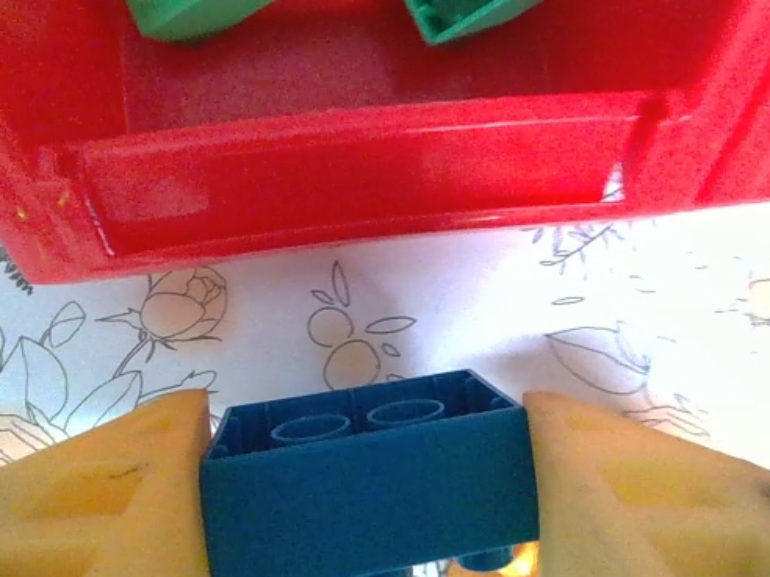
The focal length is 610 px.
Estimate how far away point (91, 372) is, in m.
0.129
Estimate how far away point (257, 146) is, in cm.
9.2
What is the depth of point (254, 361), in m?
0.133
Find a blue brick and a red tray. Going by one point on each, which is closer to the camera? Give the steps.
Blue brick: pixel (373, 462), depth: about 7.8 cm
Red tray: pixel (357, 180), depth: about 10.0 cm
Depths: 7.8 < 10.0
Closer: blue brick
